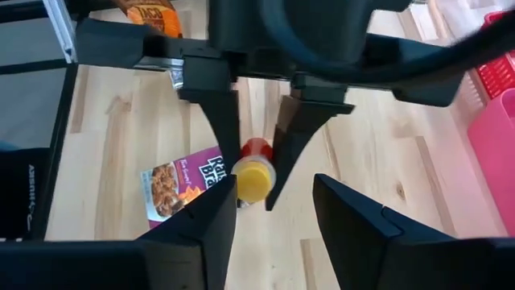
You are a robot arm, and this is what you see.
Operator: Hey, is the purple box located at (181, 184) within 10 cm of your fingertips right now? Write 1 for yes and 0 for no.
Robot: 0
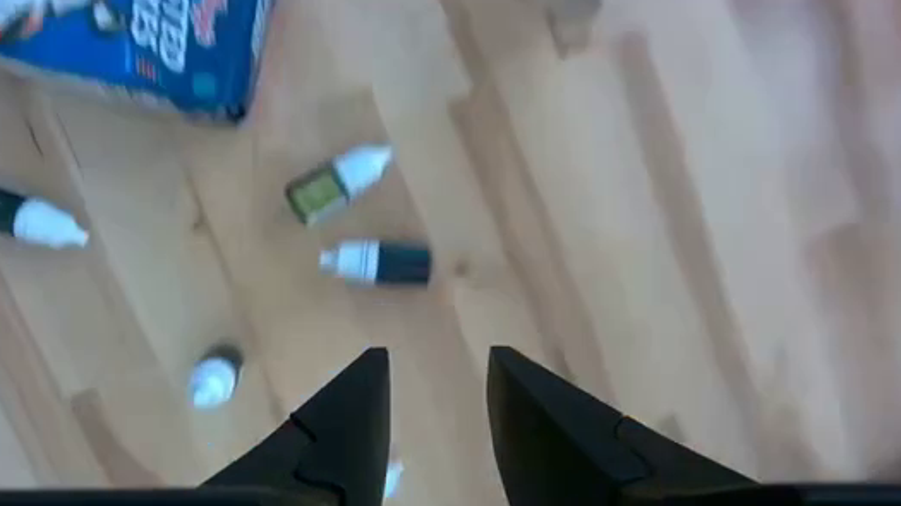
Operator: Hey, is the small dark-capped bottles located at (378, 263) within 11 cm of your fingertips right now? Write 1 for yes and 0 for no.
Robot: 0
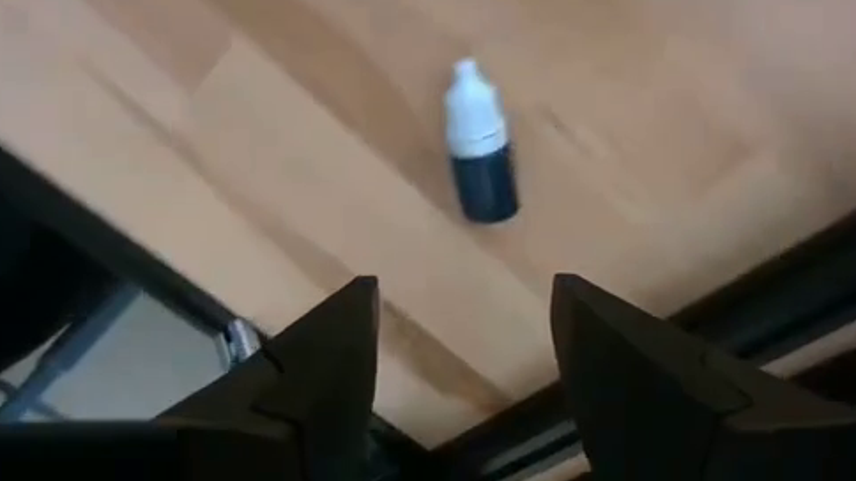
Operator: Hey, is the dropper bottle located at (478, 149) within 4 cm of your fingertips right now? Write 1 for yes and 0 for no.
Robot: 0
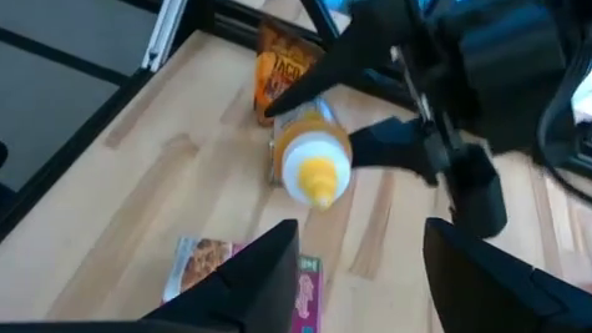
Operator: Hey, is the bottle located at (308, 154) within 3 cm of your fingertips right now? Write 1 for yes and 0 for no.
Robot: 0
